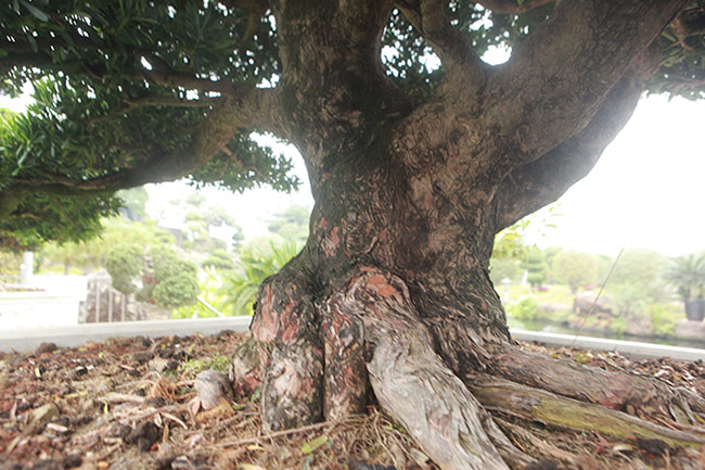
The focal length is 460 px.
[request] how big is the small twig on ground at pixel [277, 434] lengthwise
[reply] 11.7 cm.
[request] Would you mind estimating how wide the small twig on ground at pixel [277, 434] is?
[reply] 0.5 cm.
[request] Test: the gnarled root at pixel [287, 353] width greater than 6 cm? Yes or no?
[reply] Yes.
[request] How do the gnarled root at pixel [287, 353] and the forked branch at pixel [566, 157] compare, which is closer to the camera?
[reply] The gnarled root.
